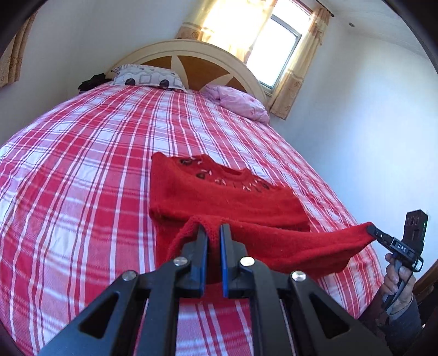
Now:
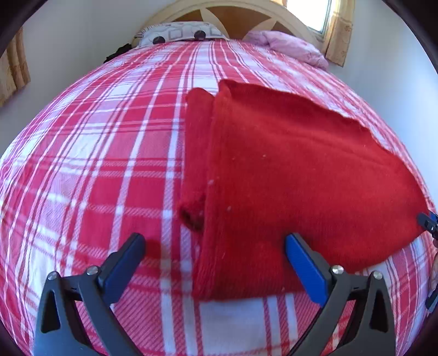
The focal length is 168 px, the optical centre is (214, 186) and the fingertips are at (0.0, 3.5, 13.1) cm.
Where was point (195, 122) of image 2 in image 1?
[156, 175]
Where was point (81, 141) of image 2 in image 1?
[84, 169]
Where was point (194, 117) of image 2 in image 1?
[155, 170]
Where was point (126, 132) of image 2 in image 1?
[115, 171]
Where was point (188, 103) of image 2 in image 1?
[151, 160]
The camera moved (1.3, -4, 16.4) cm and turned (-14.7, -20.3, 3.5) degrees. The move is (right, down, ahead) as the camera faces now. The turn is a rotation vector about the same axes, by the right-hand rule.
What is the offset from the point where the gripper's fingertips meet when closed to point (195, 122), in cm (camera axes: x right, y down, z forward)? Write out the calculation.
Match in image 1: (156, 175)
Lens distortion: too large to triangulate
Depth by eye ≈ 14.6 cm
Right of the camera ≈ -1.8 cm
Down from the camera ≈ -5.8 cm
Offset = (right, down, depth) − fingertips = (-1.8, -5.8, 14.6) − (0.0, 3.5, 13.1) = (-1.8, -9.3, 1.5) cm
Between the fingers? no
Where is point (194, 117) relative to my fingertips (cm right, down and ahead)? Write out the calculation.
Match in image 1: (155, 170)
Lens distortion: too large to triangulate
Depth by eye ≈ 15.0 cm
Right of the camera ≈ -1.9 cm
Down from the camera ≈ -6.5 cm
Offset = (right, down, depth) − fingertips = (-1.9, -6.5, 15.0) − (0.0, 3.5, 13.1) = (-1.9, -10.0, 1.9) cm
Between the fingers? no
